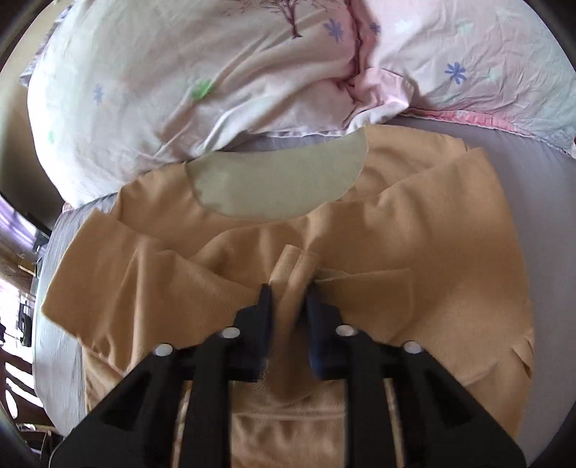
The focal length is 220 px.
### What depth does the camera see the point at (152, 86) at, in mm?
The camera is 137 millimetres from the point at (152, 86).

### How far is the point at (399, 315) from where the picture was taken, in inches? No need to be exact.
Looks like 4 inches.

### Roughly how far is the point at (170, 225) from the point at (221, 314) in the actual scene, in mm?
Roughly 112 millimetres in a straight line.

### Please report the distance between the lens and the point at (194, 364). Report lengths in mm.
Maybe 64 millimetres.

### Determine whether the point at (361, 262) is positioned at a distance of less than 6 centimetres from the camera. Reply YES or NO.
NO

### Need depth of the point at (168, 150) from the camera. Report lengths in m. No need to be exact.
Its depth is about 0.20 metres.

